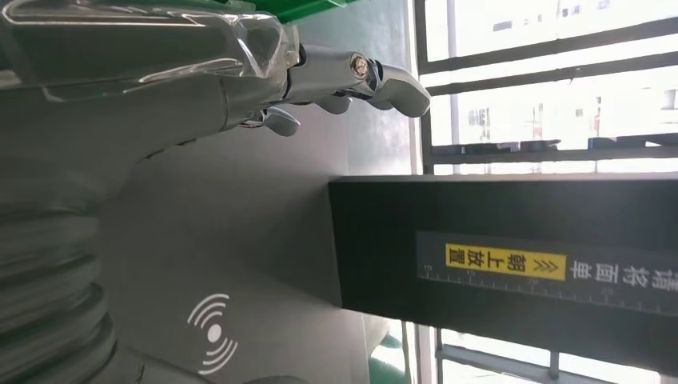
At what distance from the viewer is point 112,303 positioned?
0.16 meters
